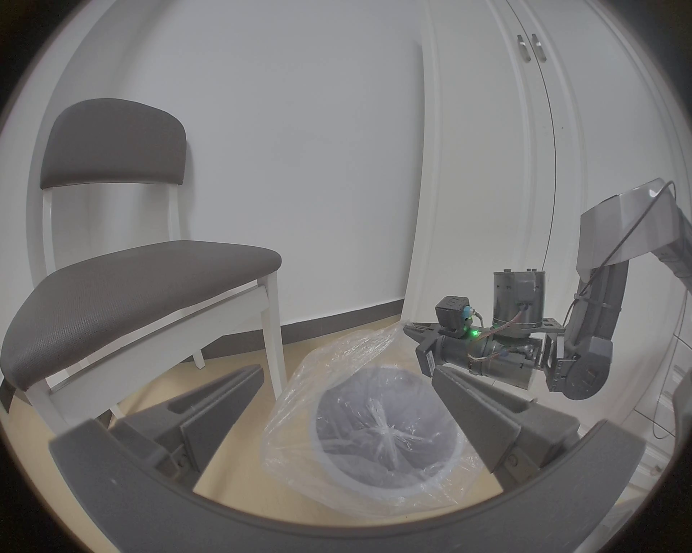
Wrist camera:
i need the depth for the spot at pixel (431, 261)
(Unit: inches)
about 22.2 inches
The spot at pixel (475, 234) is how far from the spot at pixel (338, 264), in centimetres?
about 48.7 centimetres
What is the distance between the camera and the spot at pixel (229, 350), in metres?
about 0.591 metres
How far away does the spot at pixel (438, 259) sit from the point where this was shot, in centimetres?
about 54.3 centimetres
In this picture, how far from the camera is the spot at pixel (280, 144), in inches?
about 19.4 inches
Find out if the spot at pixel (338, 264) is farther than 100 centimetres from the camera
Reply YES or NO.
NO
